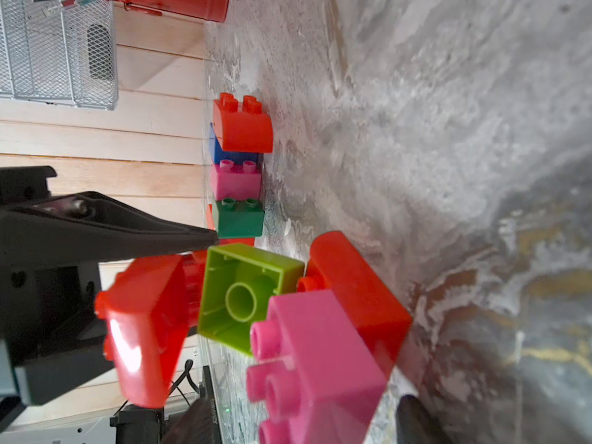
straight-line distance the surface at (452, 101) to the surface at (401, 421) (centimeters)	8
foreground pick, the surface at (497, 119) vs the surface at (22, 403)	surface at (497, 119)
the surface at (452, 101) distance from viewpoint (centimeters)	8
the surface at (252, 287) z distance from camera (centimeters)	11
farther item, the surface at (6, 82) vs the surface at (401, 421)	surface at (6, 82)
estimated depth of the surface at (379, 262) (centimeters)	11
